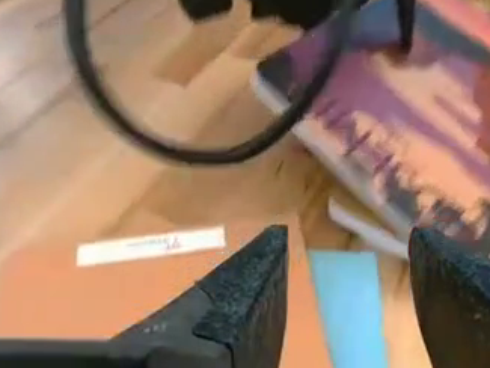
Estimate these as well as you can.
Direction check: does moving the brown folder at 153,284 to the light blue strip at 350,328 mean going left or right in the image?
right
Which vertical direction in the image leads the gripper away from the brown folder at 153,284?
up
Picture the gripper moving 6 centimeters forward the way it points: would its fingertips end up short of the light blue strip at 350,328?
yes
